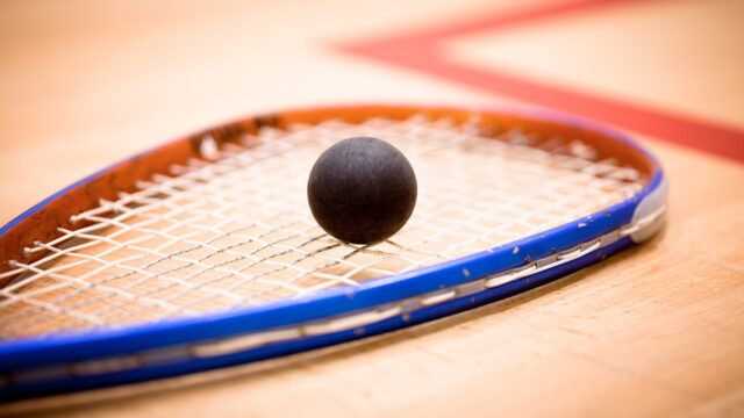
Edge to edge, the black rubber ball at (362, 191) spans 4 centimetres.
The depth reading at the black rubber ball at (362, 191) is 41 centimetres.
